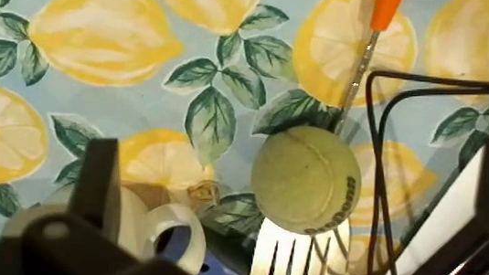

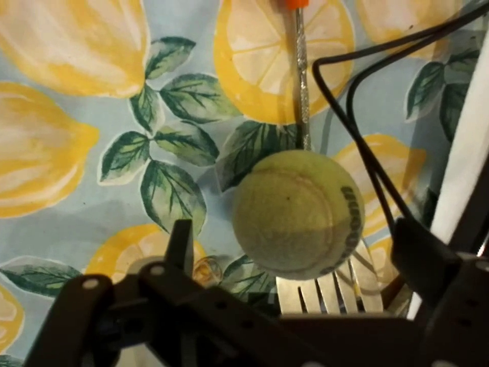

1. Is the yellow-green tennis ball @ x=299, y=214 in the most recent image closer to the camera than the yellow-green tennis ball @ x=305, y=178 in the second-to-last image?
yes
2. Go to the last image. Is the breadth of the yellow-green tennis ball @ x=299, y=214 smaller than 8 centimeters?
yes
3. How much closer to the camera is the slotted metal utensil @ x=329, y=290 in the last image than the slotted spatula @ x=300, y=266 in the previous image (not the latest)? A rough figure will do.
22 centimeters
